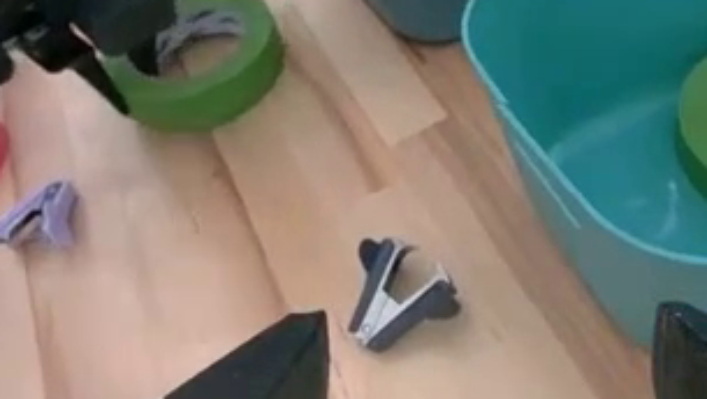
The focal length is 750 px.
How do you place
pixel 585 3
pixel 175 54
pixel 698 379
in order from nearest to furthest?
1. pixel 698 379
2. pixel 585 3
3. pixel 175 54

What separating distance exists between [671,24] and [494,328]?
0.613 feet

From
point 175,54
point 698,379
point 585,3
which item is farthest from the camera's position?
point 175,54

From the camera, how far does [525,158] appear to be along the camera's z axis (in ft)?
1.01

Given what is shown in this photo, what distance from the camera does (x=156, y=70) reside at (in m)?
0.53

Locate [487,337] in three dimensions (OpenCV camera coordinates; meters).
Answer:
(0.066, 0.068, 0.363)

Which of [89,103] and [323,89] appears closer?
[323,89]

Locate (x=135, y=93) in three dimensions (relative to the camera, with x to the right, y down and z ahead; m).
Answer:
(-0.141, -0.069, 0.510)

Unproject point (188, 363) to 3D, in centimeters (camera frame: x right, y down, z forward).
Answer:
(-8.6, 8.7, 40.6)

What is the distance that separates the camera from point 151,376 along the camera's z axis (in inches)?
16.04

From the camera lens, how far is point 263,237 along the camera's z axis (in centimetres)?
44.3

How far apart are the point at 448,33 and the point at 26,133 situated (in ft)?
1.03

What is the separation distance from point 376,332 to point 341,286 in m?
0.05

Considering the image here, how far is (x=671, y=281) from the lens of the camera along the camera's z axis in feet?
0.81

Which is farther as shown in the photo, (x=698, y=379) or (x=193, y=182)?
(x=193, y=182)

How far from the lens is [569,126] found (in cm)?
40.7

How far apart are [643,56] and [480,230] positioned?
0.13 metres

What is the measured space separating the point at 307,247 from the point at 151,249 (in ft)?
0.33

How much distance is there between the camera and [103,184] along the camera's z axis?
510 millimetres

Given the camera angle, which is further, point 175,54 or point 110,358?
point 175,54

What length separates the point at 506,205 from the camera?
0.41m

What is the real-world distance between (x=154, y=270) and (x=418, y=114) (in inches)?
7.20

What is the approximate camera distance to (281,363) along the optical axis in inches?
3.32
